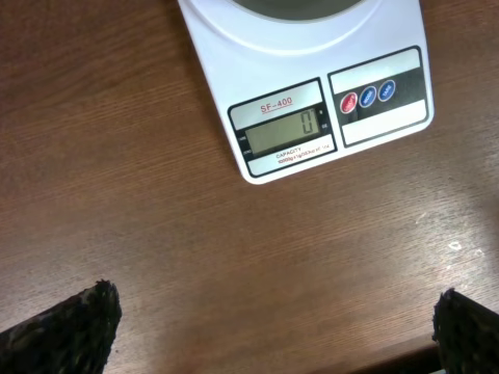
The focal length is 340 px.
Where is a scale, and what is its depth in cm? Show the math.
Position in the image: (261, 47)
Endpoints: (212, 95), (423, 24)
Span in pixels = √((423 − 212)² + (95 − 24)²) = 223 px
Actual span ≈ 15.3 cm
Depth = focal length × actual span / span in pixels = 340 × 15.3 / 223 = 23.3 cm
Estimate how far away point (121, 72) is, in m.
0.24
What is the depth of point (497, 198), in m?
0.29
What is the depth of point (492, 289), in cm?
31.9
